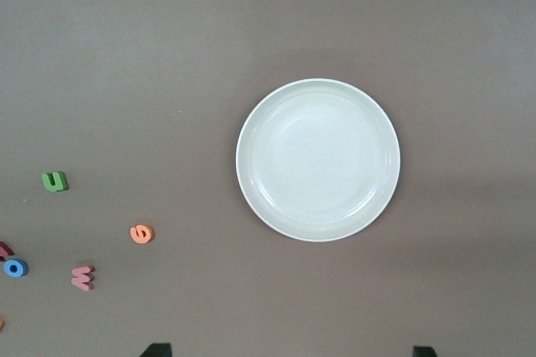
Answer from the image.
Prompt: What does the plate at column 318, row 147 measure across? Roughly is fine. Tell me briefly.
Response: Best guess: 20 cm.

